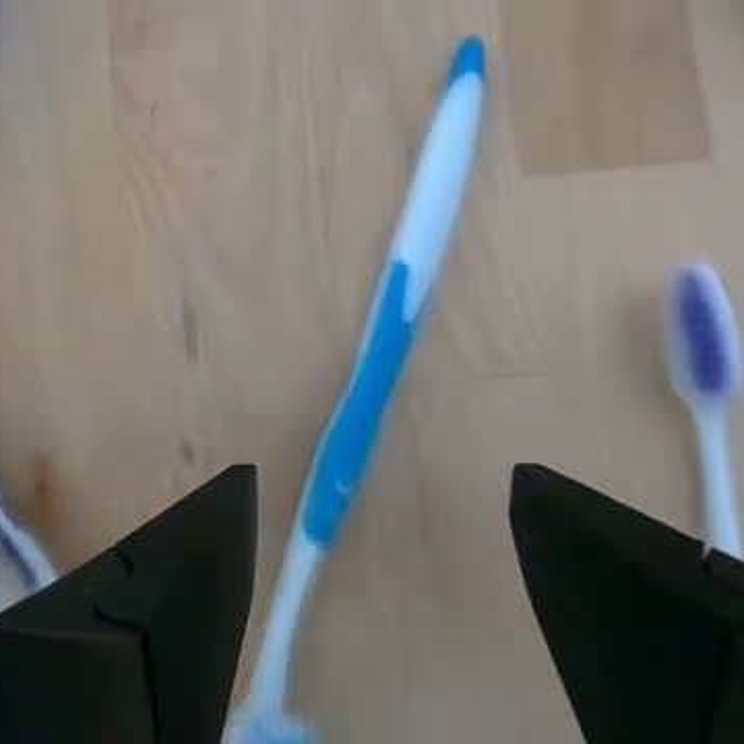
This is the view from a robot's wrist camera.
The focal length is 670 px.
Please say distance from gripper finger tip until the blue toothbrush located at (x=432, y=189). 2.9 inches
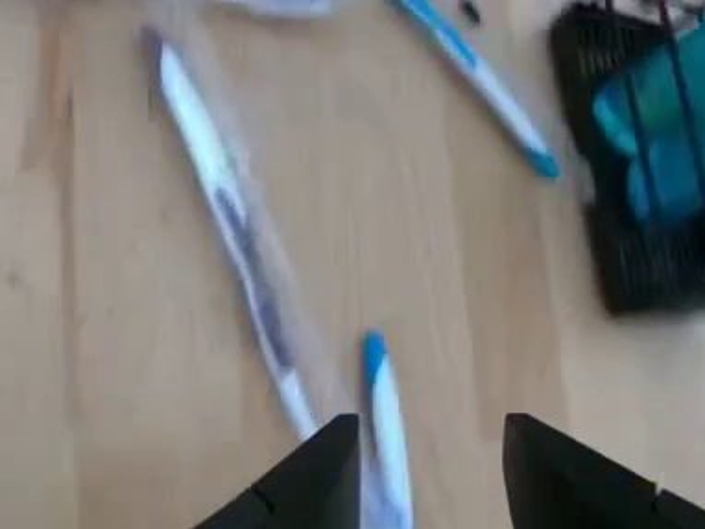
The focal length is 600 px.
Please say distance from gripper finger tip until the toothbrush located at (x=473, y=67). 7.7 inches
